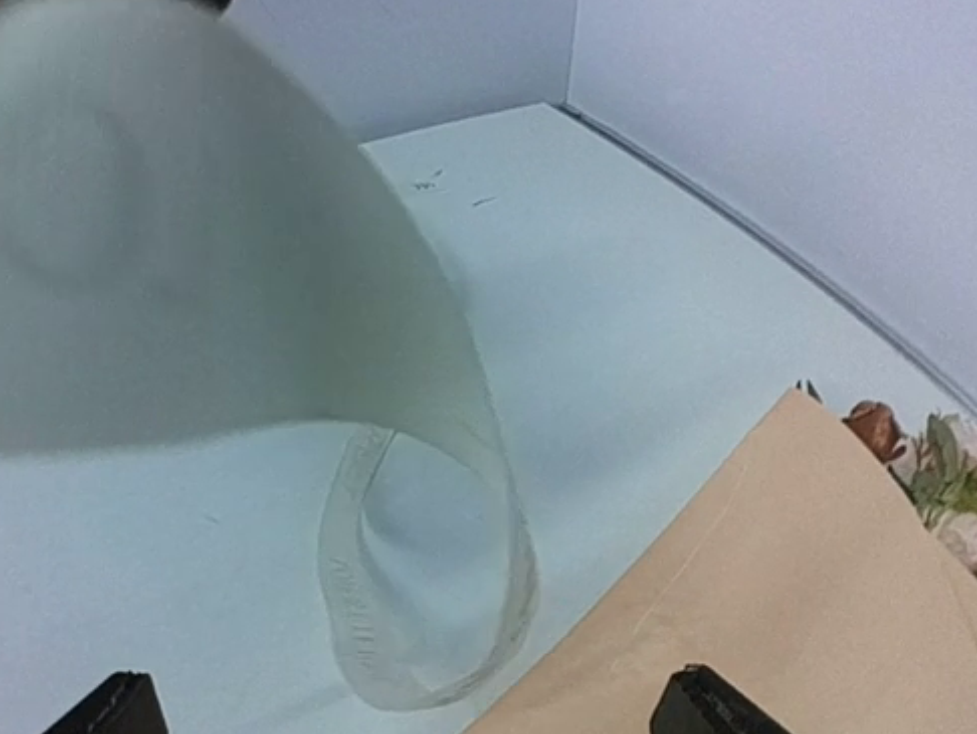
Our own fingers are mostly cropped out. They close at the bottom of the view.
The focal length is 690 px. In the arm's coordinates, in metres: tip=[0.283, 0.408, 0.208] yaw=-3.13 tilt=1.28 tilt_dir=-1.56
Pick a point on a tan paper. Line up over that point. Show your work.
Tan paper: pixel (799, 580)
Going straight down, the gripper lands: below the image
Error right in the image ≈ 0.180 m
Error up in the image ≈ 0.100 m
Image right, in the arm's axes = (cos(yaw), sin(yaw)) = (cos(-3.13), sin(-3.13)) = (-1.000, -0.012)
Image up, in the arm's axes = (-sin(yaw), cos(yaw)) = (0.012, -1.000)
Move = error right × image right + error up × image up = 0.180 × (-1.000, -0.012) + 0.100 × (0.012, -1.000) = (-0.179, -0.102) m
Goal = tip + move = (0.283, 0.408) + (-0.179, -0.102) = (0.104, 0.306) m
Length of the move = √((-0.179)² + (-0.102)²) = 0.206 m
Lined up before the move (within 0.02 m)? 0.206 ≥ 0.02, so no
